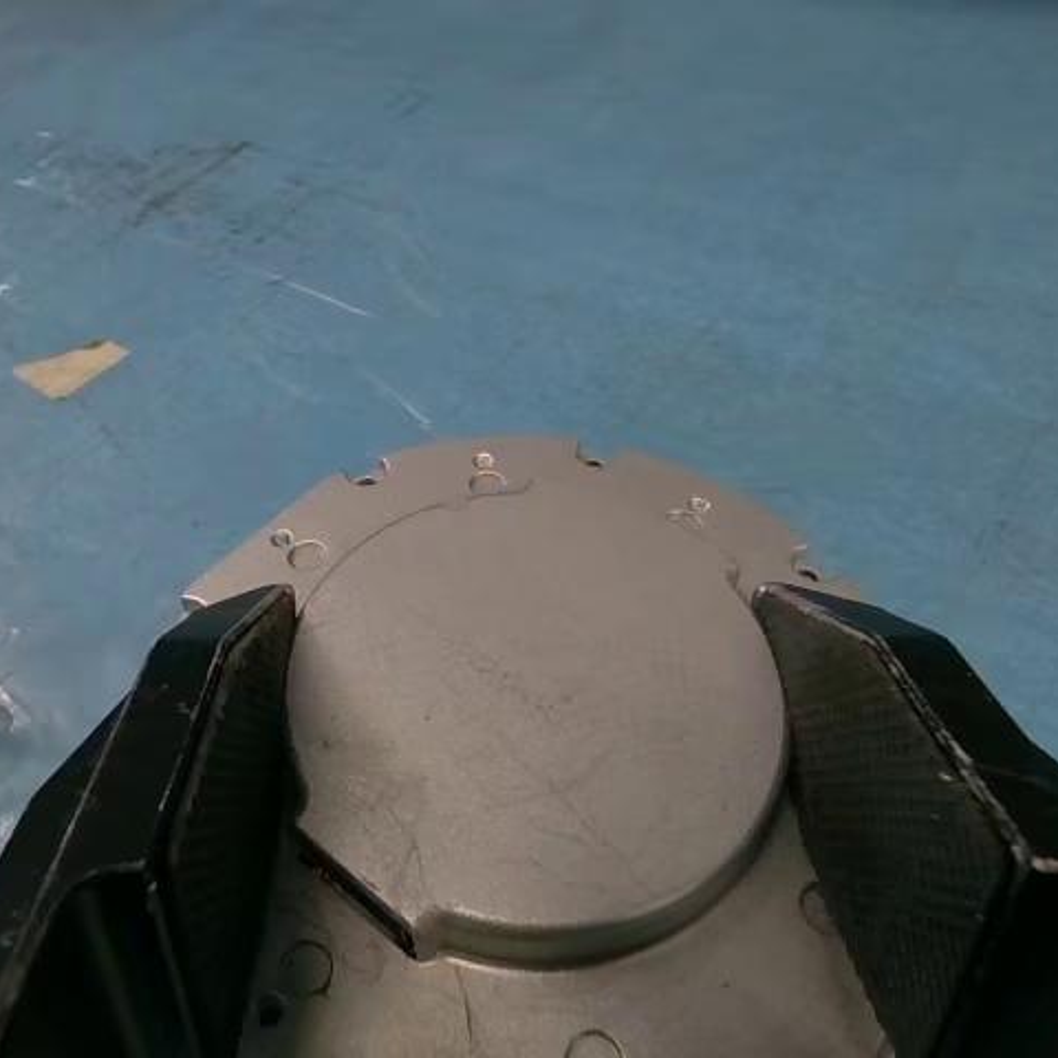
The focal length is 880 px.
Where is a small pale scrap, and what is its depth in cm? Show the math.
Position in the image: (67, 373)
Edges: (30, 385), (126, 354)
Size in pixels = sqrt((126 - 30)**2 + (385 - 354)**2) = 101 px
True size ~ 3.1 cm
Distance from the camera = focal length * true size / size in pixels = 880 * 3.1 / 101 = 27.0 cm
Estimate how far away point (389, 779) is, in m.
0.086
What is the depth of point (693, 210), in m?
0.267
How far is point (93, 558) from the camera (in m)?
0.213
